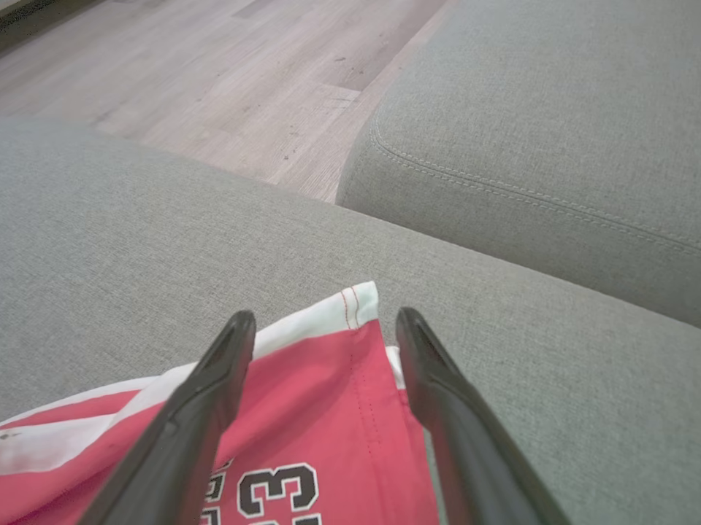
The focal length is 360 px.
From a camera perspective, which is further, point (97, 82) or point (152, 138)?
point (97, 82)

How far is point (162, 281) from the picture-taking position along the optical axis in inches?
8.36

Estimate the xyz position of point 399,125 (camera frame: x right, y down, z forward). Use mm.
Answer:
(48, -138, 380)

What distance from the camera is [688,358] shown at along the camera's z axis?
18.7 cm

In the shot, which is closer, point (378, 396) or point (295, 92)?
point (378, 396)

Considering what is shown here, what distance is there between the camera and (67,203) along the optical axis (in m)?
0.27

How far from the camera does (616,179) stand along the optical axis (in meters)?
0.30

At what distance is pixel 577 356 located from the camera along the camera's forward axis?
184 mm

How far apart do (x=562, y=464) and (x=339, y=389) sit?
0.10 meters

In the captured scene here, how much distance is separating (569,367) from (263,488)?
154 mm

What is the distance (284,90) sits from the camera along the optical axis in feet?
3.59

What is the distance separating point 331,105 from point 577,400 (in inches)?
39.71

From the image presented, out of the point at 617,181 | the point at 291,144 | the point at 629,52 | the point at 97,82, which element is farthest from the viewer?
the point at 97,82

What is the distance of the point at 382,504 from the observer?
0.431 feet

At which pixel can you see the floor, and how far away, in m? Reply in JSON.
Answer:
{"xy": [180, 87], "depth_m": 1.147}

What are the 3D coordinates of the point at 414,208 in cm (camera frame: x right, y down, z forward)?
(6.1, -5.2, 36.2)

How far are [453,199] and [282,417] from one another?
257 millimetres

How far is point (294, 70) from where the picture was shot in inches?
45.92
